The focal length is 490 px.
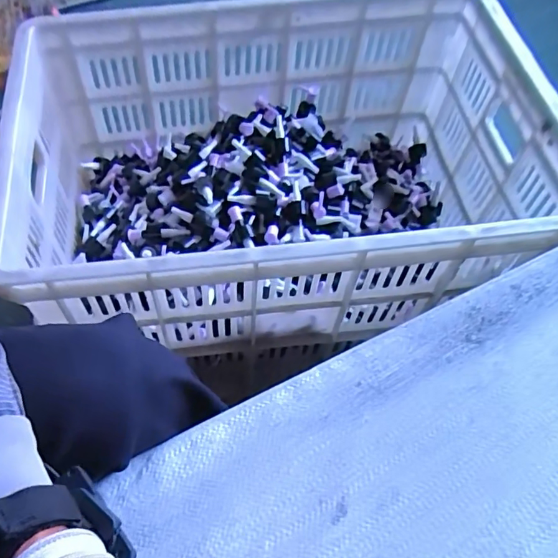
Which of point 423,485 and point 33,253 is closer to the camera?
point 423,485

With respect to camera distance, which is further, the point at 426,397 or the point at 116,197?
the point at 116,197

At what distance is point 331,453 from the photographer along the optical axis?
0.368m

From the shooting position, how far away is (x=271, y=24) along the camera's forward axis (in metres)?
0.791

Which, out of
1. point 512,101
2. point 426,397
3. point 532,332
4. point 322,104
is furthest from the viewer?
point 322,104

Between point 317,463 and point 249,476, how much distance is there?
0.053 meters

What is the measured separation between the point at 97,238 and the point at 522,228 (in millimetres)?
578

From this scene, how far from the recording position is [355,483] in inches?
13.94

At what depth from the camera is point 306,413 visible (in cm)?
38.8

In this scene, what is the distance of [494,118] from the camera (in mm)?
787

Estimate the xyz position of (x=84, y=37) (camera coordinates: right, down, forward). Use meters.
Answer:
(-0.292, -0.347, 0.762)

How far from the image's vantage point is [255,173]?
72.5cm

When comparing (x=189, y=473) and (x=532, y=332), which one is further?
(x=532, y=332)

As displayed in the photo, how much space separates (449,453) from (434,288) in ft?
0.945

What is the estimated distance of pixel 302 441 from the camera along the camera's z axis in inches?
14.67

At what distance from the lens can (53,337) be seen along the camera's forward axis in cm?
33.6

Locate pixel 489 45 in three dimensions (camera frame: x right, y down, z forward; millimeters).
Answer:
(299, -328, 824)

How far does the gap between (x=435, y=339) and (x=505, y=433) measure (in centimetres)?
9.4

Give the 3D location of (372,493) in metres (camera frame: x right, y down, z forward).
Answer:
(0.069, 0.161, 0.351)

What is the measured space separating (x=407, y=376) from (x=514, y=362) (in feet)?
0.298

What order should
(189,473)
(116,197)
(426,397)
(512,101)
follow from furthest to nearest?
1. (116,197)
2. (512,101)
3. (426,397)
4. (189,473)

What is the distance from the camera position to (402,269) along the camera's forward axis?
0.618 m

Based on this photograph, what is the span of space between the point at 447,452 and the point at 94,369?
0.893 ft
